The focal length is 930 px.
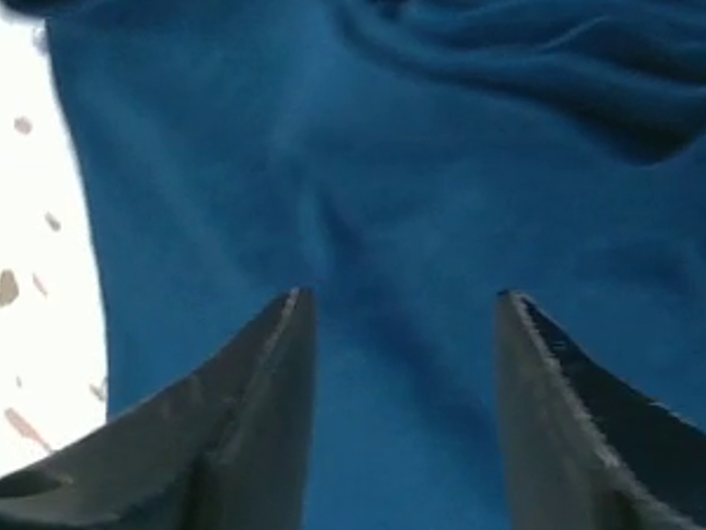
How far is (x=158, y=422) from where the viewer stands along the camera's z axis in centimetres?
9.4

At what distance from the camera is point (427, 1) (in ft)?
0.717

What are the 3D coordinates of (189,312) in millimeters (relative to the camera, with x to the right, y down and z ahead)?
(-49, 14, 287)

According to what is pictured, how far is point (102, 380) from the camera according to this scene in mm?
346

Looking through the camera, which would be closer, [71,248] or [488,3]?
[488,3]

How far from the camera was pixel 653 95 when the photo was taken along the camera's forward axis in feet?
0.632

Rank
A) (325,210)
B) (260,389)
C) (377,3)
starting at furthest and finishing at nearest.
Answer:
(325,210) → (377,3) → (260,389)

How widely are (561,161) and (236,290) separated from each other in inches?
4.18

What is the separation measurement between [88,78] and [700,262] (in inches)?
7.26

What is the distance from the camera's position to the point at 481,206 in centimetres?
22.7

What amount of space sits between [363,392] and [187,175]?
81mm

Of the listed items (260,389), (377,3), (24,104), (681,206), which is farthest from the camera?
(24,104)

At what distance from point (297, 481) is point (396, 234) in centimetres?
11.7

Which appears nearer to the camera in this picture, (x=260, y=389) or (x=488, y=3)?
(x=260, y=389)

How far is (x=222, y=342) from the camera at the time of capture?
0.283m

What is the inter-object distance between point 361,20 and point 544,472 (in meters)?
0.154

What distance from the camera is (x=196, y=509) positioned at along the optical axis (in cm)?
7.5

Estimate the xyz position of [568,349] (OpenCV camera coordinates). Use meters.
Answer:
(0.027, 0.011, 0.116)

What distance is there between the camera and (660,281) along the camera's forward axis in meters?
0.209

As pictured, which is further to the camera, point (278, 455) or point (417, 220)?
point (417, 220)

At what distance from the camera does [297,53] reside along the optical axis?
0.791 feet

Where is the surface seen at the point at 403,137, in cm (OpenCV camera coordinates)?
(1.3, -3.2, 23.2)

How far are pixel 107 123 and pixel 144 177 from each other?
0.81 inches
